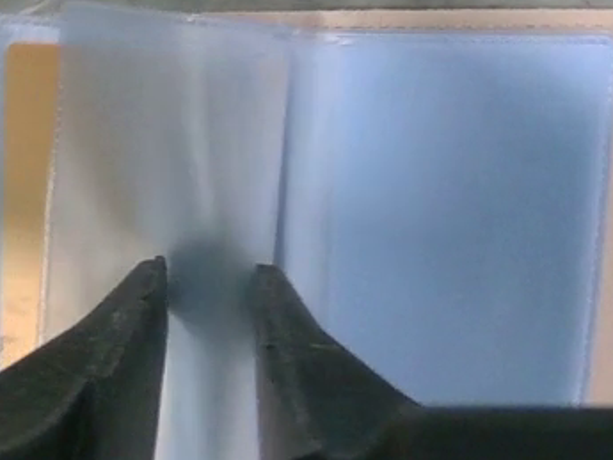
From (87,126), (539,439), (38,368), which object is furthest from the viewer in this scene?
(87,126)

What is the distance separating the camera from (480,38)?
154mm

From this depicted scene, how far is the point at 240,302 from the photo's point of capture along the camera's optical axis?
15.6 cm

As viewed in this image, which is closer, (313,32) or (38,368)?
(38,368)

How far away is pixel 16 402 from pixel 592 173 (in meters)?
0.121

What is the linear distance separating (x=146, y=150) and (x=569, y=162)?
0.083 m

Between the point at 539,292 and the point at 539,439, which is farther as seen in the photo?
the point at 539,292

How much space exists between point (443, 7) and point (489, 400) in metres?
0.081

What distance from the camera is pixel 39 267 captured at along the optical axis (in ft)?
0.524

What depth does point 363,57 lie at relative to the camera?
0.155 metres

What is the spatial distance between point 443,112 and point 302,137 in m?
0.028

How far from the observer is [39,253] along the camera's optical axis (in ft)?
0.521

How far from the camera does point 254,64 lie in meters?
0.148

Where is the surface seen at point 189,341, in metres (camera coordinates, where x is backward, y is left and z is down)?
(-0.157, 0.024, 0.023)

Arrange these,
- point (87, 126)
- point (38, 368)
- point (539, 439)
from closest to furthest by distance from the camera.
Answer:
point (539, 439) < point (38, 368) < point (87, 126)

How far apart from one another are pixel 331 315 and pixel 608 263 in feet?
0.186

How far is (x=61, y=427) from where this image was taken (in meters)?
0.069

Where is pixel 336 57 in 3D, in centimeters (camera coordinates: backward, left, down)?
(-15.5, -0.6, -3.5)

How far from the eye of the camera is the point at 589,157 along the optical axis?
15.7 centimetres

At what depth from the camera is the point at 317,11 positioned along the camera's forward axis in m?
0.156

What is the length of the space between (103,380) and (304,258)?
78 millimetres

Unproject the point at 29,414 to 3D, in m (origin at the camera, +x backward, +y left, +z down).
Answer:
(-0.075, 0.028, 0.018)
